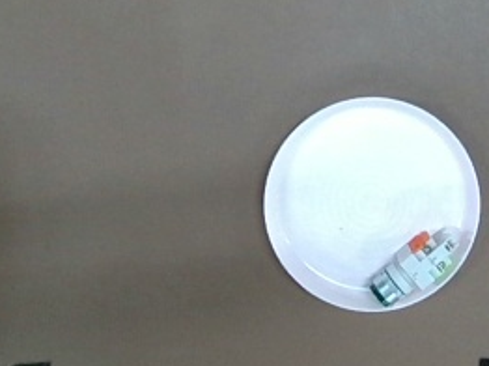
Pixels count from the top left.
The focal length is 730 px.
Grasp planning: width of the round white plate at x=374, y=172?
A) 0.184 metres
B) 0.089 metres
A
